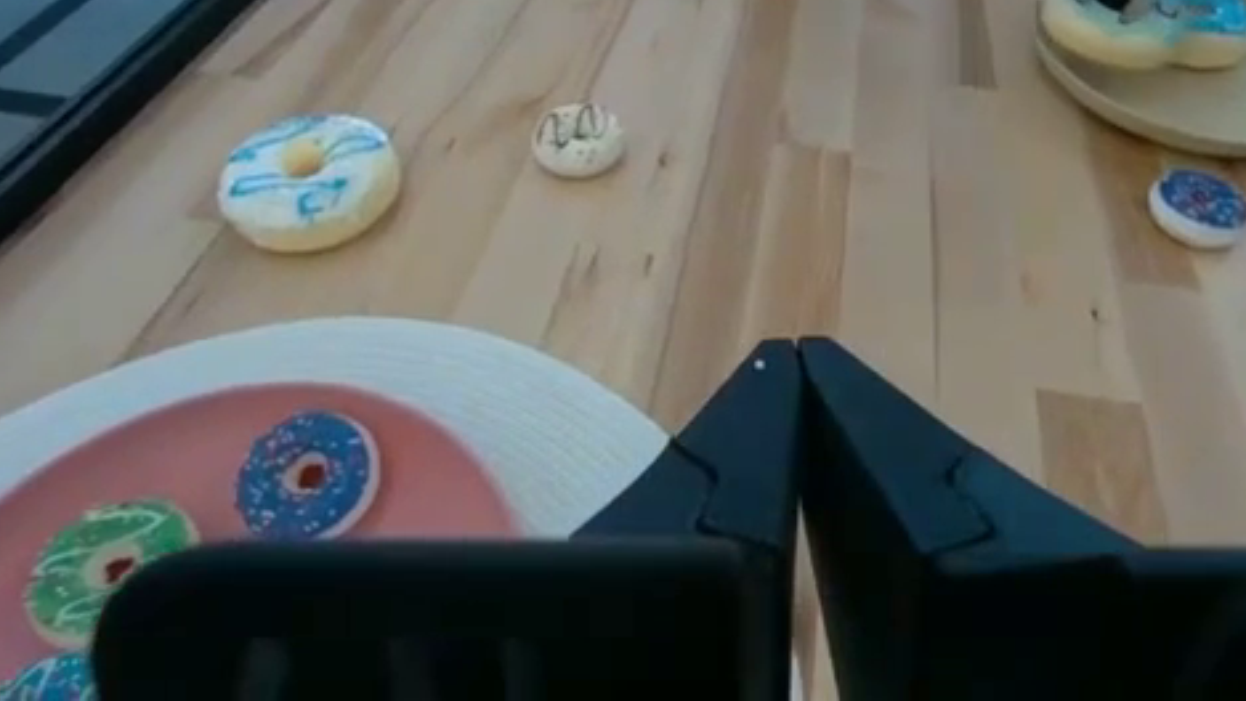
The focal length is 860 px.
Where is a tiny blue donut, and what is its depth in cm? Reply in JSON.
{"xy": [306, 484], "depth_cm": 30.5}
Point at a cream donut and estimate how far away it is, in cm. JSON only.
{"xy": [306, 192], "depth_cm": 40.1}
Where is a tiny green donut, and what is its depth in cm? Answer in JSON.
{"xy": [123, 532], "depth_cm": 28.7}
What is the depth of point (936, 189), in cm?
46.7
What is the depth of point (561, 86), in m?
0.52
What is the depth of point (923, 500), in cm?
6.6
